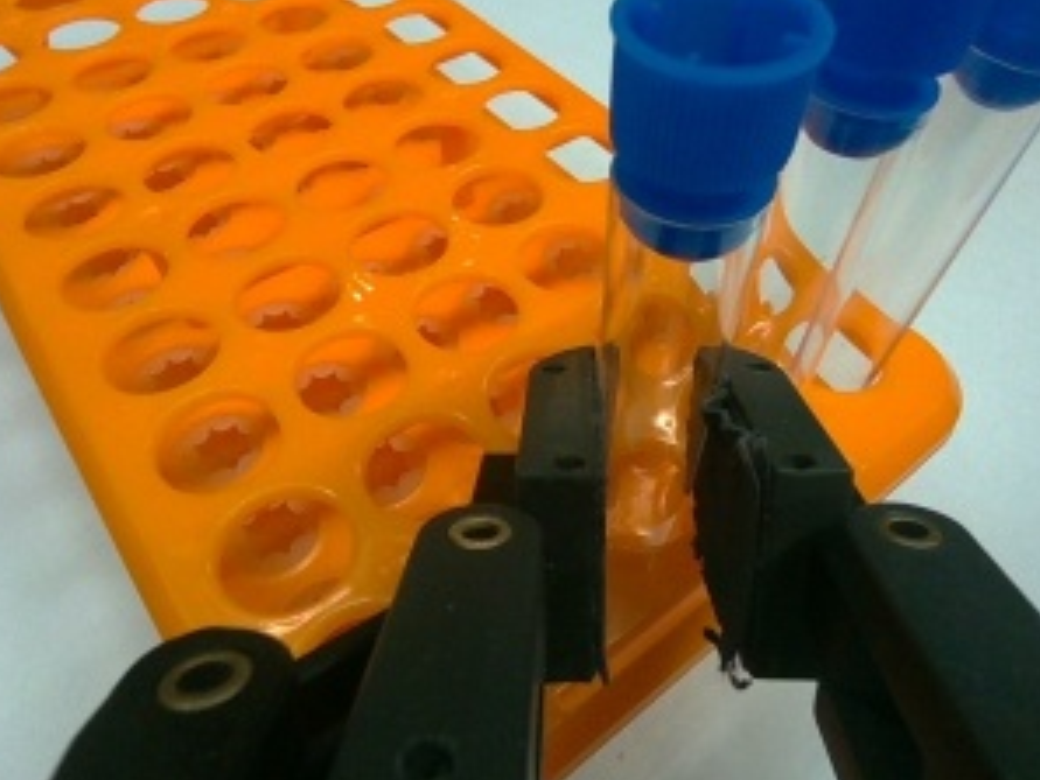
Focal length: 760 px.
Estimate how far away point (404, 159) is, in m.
0.158
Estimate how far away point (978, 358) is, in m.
0.194
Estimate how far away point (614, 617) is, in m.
0.089
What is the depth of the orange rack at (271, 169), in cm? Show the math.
Real span ≈ 12.1 cm
Edge pixels: (29, 361), (569, 86)
Span in pixels = √((569 − 29)² + (361 − 86)²) = 606 px
Distance from the camera = focal length × real span ÷ span in pixels = 760 × 12.1 ÷ 606 = 15.2 cm
